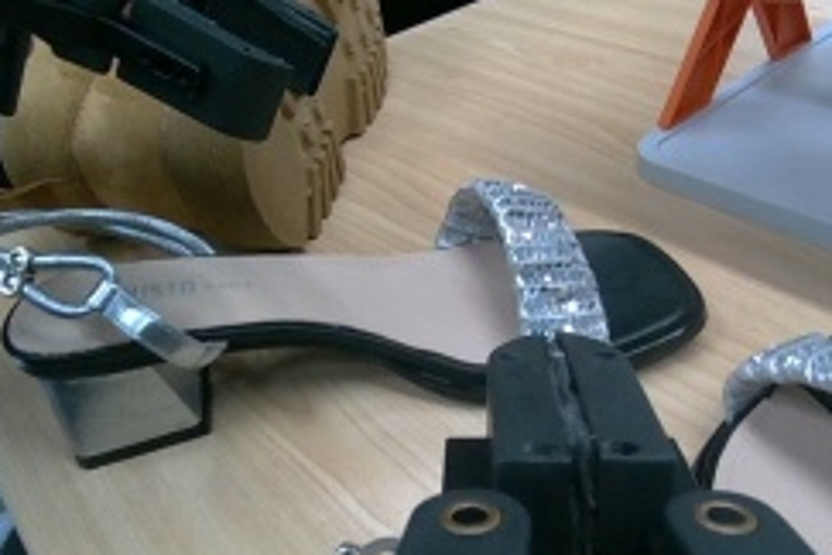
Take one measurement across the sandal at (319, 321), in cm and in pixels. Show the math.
Actual span ≈ 23.9 cm
Endpoints: (6, 336), (704, 304)
Span in pixels = √((704 − 6)² + (336 − 304)²) = 699 px
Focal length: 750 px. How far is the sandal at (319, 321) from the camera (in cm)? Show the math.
Distance from the camera = focal length × actual span ÷ span in pixels = 750 × 23.9 ÷ 699 = 25.6 cm
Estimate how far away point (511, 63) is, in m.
0.503
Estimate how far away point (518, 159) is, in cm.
40.2
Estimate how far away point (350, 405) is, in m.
0.276
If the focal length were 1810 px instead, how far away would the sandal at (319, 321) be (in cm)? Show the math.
Distance from the camera = focal length × actual span ÷ span in pixels = 1810 × 23.9 ÷ 699 = 61.9 cm
